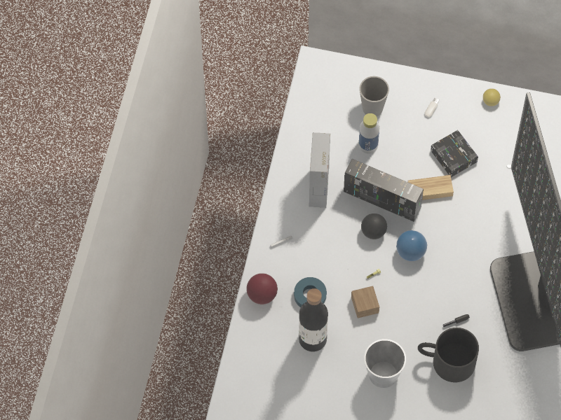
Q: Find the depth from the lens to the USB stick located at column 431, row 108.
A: The USB stick located at column 431, row 108 is at a depth of 4.9 meters.
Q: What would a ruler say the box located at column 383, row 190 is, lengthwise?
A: Along its longest axis, the box located at column 383, row 190 measures 0.2 meters.
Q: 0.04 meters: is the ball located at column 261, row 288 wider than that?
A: Yes.
